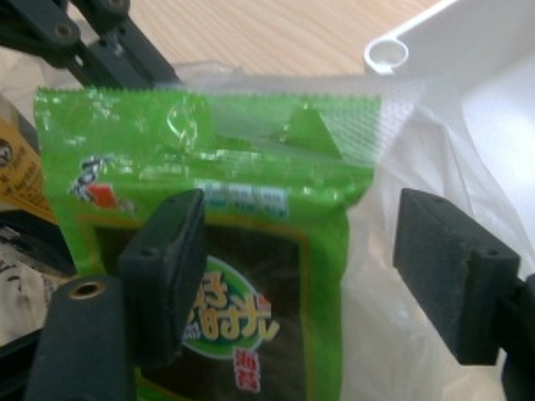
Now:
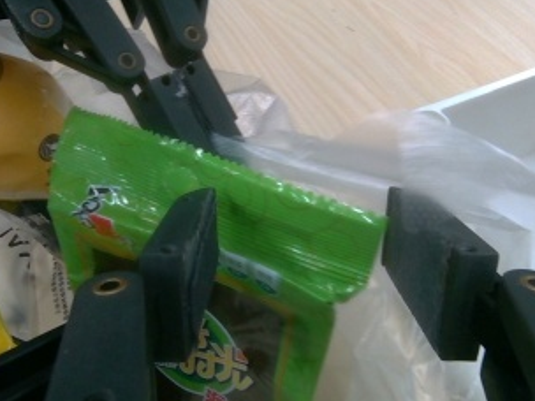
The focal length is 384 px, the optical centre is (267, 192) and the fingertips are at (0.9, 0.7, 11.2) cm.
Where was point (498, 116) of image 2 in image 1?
[457, 35]
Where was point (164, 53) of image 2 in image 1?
[93, 25]
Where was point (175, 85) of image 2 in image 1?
[111, 45]
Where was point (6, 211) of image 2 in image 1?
out of view
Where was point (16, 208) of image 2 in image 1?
out of view
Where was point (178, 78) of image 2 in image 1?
[112, 38]
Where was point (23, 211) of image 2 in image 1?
out of view
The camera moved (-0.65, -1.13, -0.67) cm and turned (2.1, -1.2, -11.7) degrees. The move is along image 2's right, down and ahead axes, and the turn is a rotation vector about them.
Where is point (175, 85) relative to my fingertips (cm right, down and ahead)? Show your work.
Same point in image 1: (111, 45)
Lens distortion: small
With the camera's turn undone = (111, 45) rotated by (-2.1, 1.2, 11.7) degrees = (153, 35)
Shift in y = 35 - 85 = -50 px
Pixels from centre = 35 - 192 = -157 px
Depth = (focal length * move down - pixels from centre * move ahead) / shift = (384 * (-1.13) - (-157) * (-0.67)) / (-50) = (-433.92 - 105.19) / (-50) = -539.11 / (-50) = 10.8 cm
Right of the camera = (x - centre x) * depth / focal length = (175 - 267) * 10.8 / 384 = -2.6 cm
Down from the camera = (y - centre y) * depth / focal length = (85 - 192) * 10.8 / 384 = -3.0 cm
Offset = (right, down, depth) - fingertips = (-2.6, -3.0, 10.8) - (0.9, 0.7, 11.2) = (-3.5, -3.7, -0.4) cm
Between the fingers? no
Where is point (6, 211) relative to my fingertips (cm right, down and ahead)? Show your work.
Same point in image 1: out of view, so can't triangulate
Depth: about 16.6 cm
Right of the camera = (x - centre x) * depth / focal length = (6 - 267) * 16.6 / 384 = -11.3 cm
Down from the camera = (y - centre y) * depth / focal length = (211 - 192) * 16.6 / 384 = 0.8 cm
Offset = (right, down, depth) - fingertips = (-11.3, 0.8, 16.6) - (0.9, 0.7, 11.2) = (-12.2, 0.1, 5.4) cm
Between the fingers? no
